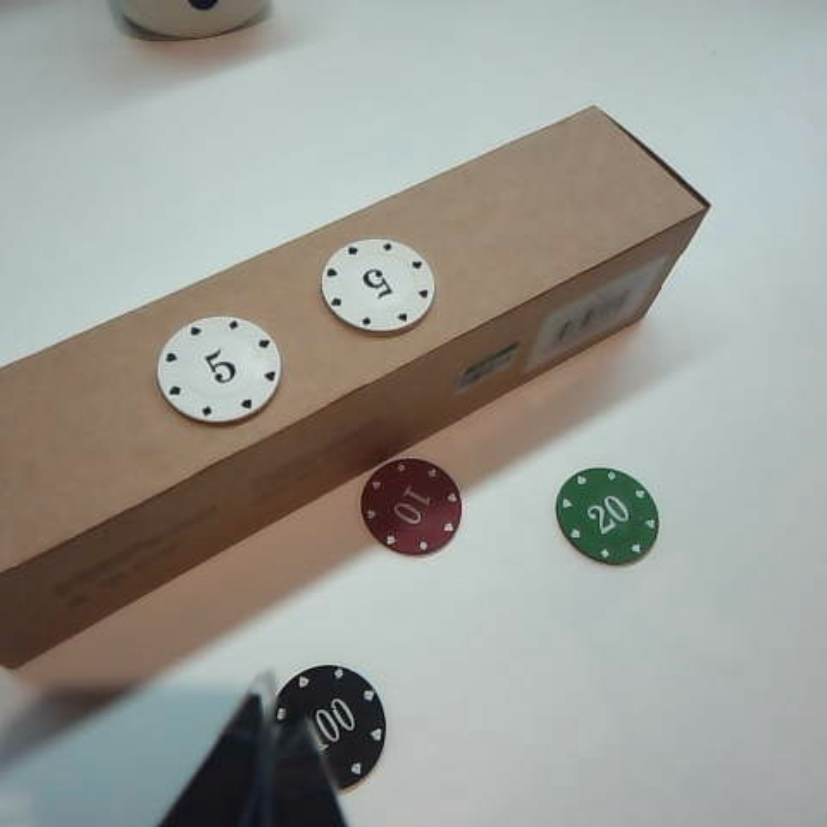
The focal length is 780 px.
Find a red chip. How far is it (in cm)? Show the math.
Position in the image: (409, 498)
Endpoints: (366, 484), (455, 529)
Apparent size = sqrt((455 - 366)^2 + (529 - 484)^2) = 100 px
Actual size: about 3.8 cm
Depth = focal length * actual size / apparent size = 780 * 3.8 / 100 = 29.6 cm
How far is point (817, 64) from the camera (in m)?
0.436
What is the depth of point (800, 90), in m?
0.425
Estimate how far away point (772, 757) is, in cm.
26.3
